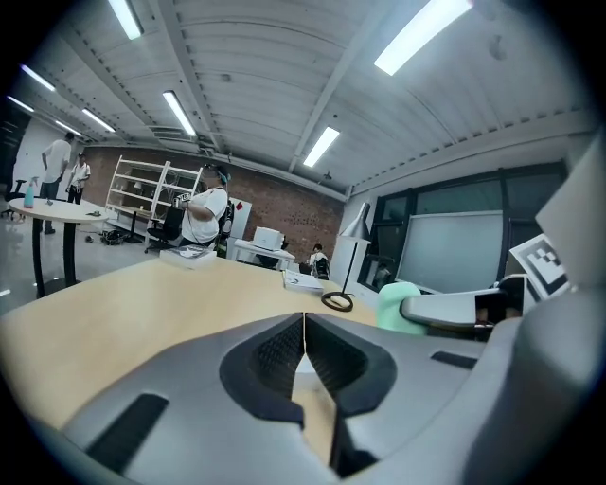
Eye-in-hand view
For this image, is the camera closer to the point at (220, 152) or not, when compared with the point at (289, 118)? Nope
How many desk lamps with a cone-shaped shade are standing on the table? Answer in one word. One
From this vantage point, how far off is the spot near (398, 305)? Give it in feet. 0.5 ft
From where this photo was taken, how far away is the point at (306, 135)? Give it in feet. 6.8 ft
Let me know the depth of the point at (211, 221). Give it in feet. 4.1 ft
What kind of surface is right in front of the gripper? A light wooden tabletop
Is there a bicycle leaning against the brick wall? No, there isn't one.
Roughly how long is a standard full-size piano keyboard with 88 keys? A full 88-key piano keyboard is a little over 1.2 metres long.
